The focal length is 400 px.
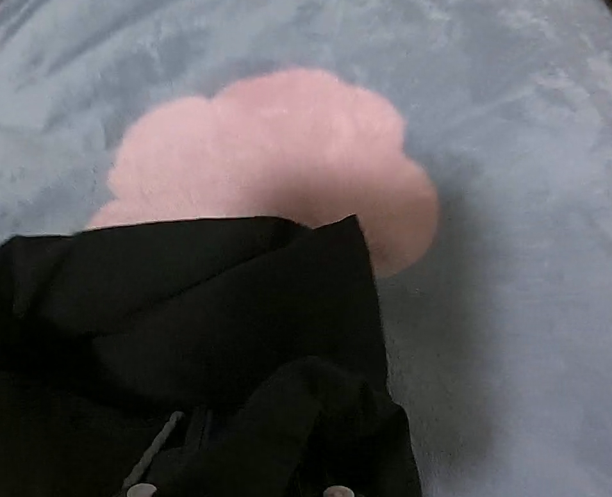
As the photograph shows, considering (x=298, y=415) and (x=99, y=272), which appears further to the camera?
(x=99, y=272)

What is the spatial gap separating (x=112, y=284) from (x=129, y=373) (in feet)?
0.13

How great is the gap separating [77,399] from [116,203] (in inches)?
3.61

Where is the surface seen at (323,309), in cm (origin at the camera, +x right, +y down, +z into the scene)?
(0.7, 2.3, 14.6)

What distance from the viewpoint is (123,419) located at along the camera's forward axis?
0.13 meters

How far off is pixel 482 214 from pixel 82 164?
19.3 cm

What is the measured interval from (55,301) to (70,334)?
17 mm

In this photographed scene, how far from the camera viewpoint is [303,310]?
14.5cm

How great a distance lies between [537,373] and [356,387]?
0.288ft

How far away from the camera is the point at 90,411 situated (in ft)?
0.43

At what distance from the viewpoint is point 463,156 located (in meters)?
0.16

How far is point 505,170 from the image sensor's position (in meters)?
0.16

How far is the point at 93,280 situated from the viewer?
0.494ft

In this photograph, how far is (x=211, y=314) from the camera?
141 millimetres

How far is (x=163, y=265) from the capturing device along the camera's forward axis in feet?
0.50

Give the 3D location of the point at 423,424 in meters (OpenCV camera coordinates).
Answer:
(0.049, 0.067, 0.140)

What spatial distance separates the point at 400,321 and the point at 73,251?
5.78 inches

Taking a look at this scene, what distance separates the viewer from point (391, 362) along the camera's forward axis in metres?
0.15

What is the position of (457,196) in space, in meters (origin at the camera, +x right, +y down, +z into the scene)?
(0.066, -0.024, 0.161)
